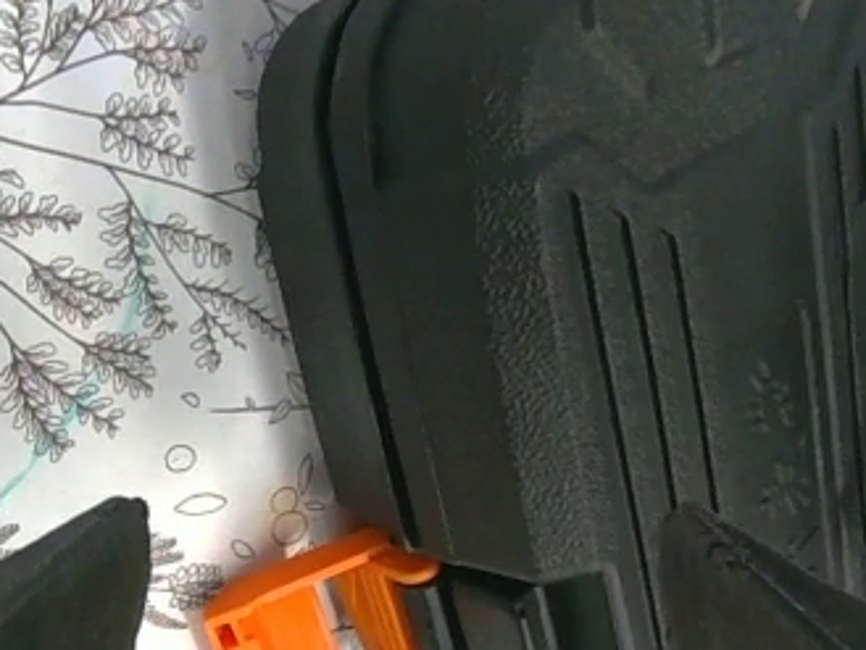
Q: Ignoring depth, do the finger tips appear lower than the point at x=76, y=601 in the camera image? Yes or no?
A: no
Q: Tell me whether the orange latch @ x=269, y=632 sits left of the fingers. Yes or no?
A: yes
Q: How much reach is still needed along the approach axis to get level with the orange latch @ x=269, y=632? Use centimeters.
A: 1.6 cm
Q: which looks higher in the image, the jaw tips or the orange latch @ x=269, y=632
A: the jaw tips
